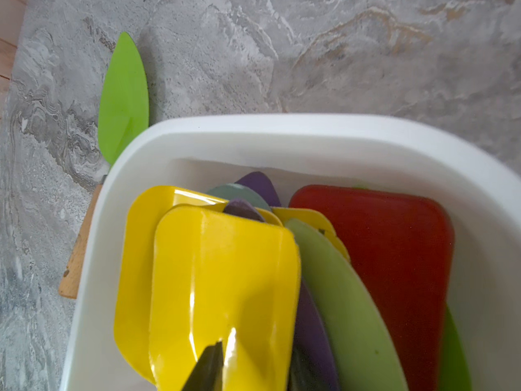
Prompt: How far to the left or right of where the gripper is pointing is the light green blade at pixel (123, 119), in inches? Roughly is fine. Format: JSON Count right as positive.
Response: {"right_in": -4}

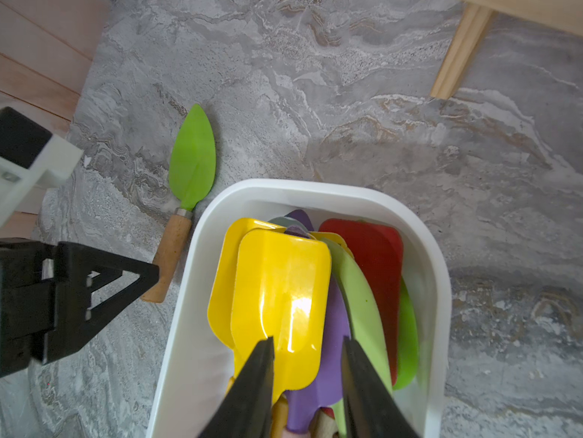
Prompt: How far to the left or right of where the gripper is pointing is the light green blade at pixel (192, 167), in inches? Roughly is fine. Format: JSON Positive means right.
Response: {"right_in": -5}

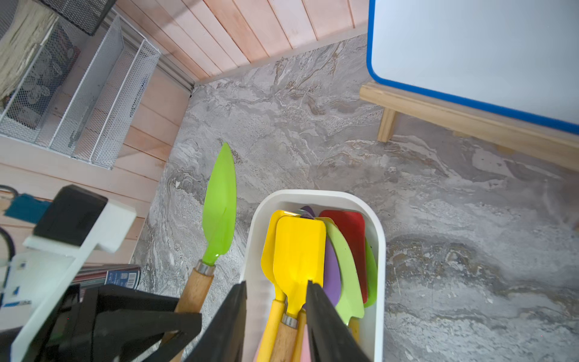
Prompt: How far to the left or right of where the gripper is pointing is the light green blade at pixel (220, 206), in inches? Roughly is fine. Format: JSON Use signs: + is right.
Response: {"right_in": -2}

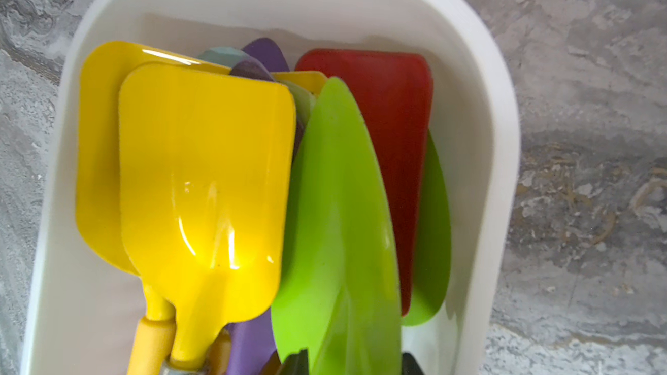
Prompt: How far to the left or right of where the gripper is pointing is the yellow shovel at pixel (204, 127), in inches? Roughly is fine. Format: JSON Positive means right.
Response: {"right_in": -2}

